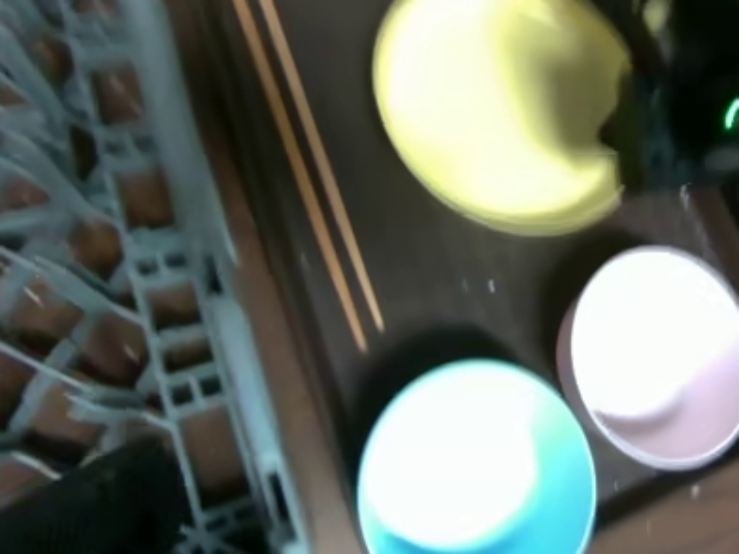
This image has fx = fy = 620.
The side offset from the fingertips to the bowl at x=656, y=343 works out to 0.122 m right.
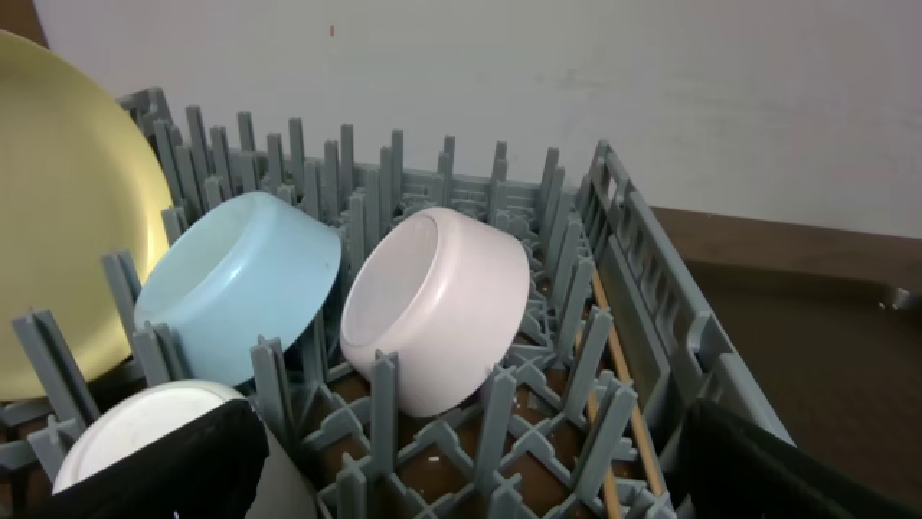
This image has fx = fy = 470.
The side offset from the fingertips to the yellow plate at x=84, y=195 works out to 0.234 m left.
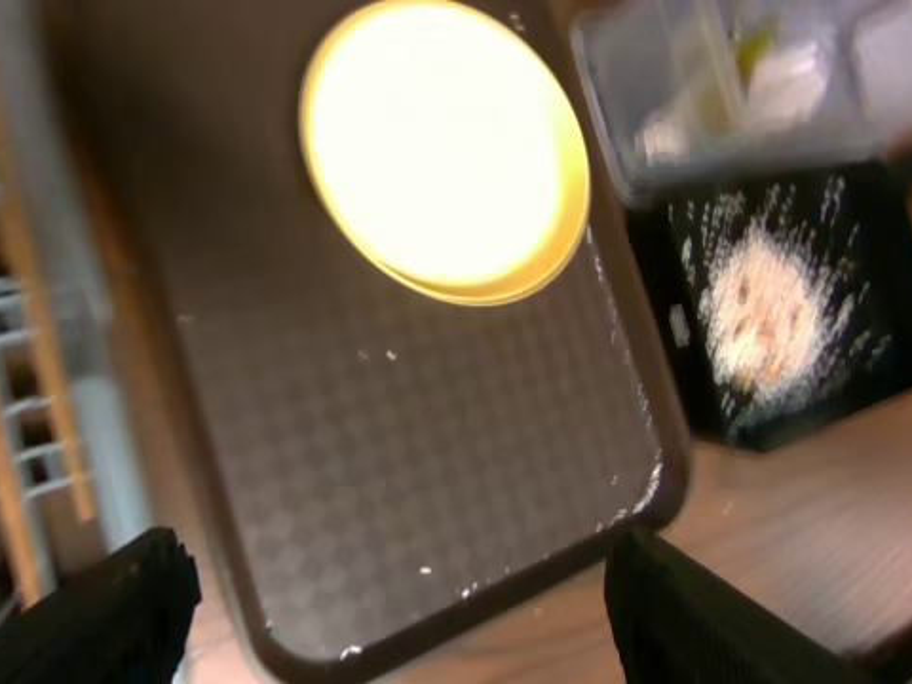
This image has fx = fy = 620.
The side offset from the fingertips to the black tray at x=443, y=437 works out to 0.030 m right.
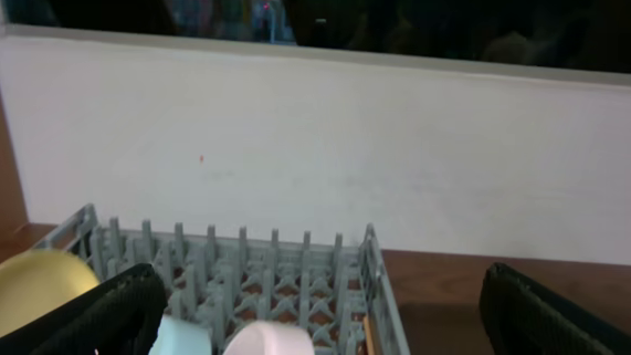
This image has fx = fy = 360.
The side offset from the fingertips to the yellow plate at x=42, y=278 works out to 0.275 m left.
